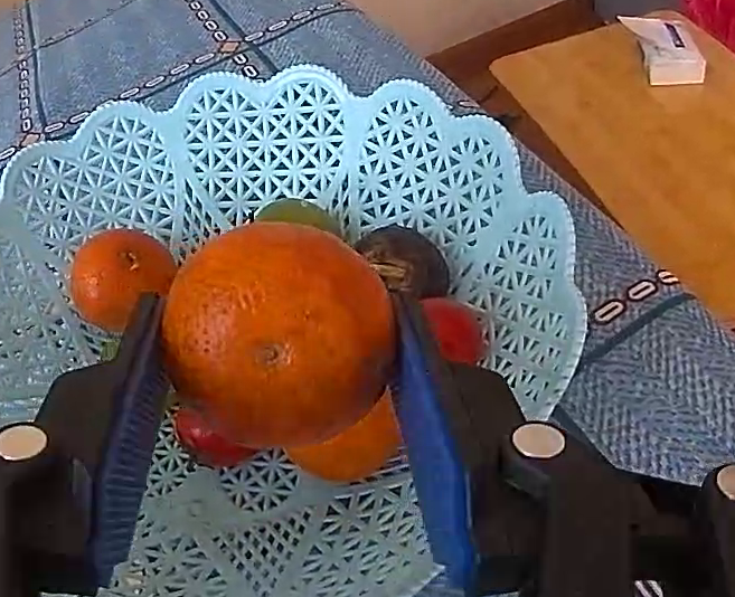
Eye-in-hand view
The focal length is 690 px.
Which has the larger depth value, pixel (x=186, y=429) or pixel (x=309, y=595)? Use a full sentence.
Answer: Ranking pixel (x=186, y=429) and pixel (x=309, y=595) by depth, the farther comes out as pixel (x=186, y=429).
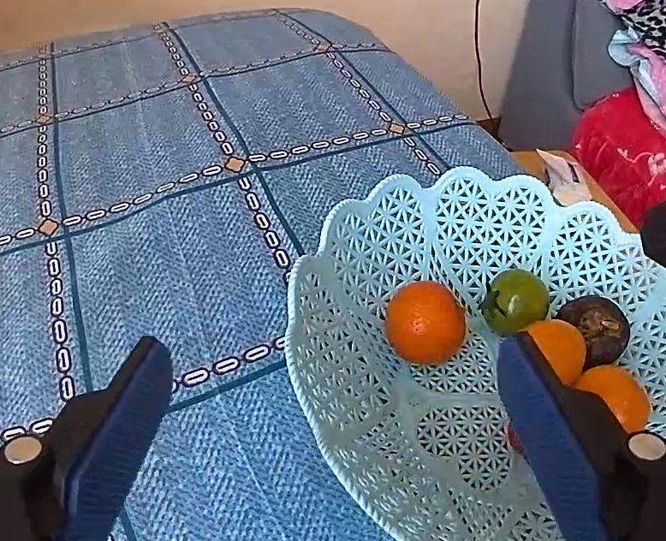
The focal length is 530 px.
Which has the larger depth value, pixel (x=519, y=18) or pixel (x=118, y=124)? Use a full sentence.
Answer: Ranking pixel (x=519, y=18) and pixel (x=118, y=124) by depth, the farther comes out as pixel (x=519, y=18).
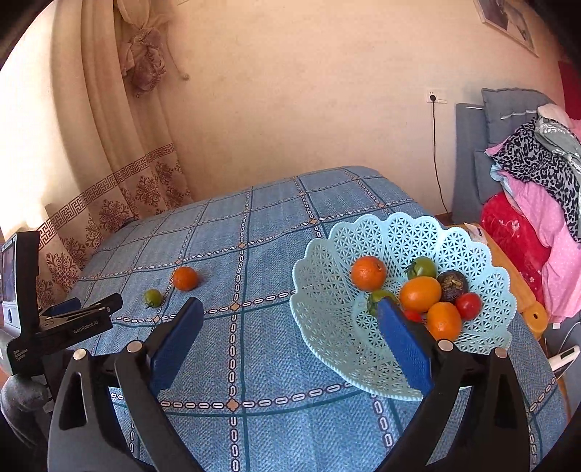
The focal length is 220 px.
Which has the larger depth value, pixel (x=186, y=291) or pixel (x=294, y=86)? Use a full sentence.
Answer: Ranking pixel (x=186, y=291) and pixel (x=294, y=86) by depth, the farther comes out as pixel (x=294, y=86).
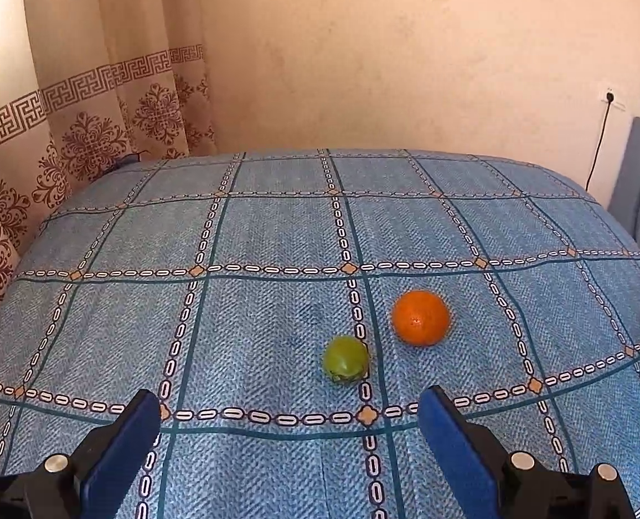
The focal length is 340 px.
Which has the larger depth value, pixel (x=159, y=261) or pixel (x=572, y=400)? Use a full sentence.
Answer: Ranking pixel (x=159, y=261) and pixel (x=572, y=400) by depth, the farther comes out as pixel (x=159, y=261).
